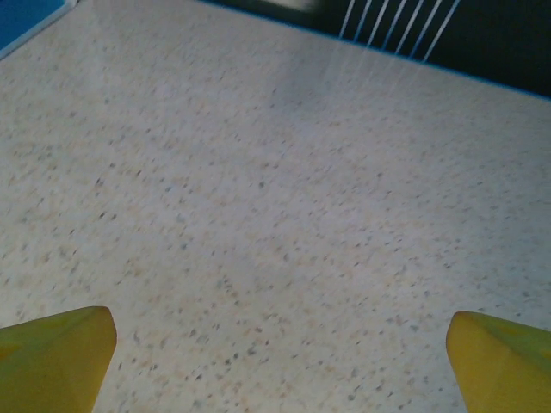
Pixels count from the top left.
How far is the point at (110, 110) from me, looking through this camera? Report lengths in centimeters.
I'd estimate 24.6 cm.

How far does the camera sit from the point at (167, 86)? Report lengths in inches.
Roughly 10.8 in.

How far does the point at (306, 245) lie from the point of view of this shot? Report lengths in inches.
Looks like 8.1 in.

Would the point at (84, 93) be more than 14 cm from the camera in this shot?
yes

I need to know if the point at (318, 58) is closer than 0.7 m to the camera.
yes

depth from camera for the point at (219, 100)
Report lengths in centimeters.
27.7 cm.

